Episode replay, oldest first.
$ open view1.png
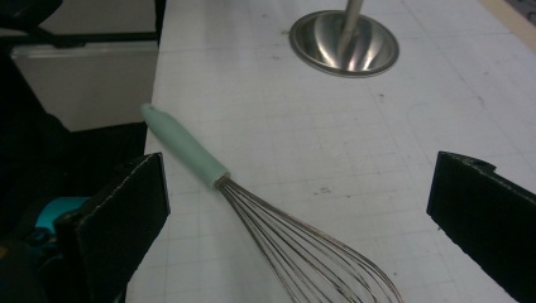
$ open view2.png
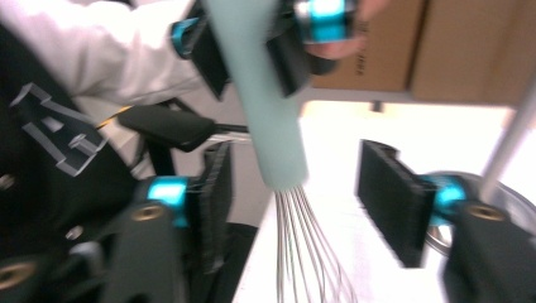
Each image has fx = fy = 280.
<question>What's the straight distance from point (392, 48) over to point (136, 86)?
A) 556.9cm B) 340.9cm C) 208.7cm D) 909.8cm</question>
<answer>C)</answer>
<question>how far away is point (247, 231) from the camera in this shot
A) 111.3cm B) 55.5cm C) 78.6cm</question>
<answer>B)</answer>
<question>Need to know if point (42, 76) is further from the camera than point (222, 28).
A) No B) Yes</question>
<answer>B)</answer>
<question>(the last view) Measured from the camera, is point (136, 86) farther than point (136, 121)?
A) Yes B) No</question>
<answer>B)</answer>
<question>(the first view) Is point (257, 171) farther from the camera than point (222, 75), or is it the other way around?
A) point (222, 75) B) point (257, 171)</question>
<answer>A)</answer>
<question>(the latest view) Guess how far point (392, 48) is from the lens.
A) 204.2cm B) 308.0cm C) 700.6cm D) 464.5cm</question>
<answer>A)</answer>
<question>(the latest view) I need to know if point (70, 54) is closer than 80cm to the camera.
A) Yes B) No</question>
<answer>A)</answer>
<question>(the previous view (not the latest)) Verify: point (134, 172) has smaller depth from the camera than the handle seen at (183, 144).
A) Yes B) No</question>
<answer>A)</answer>
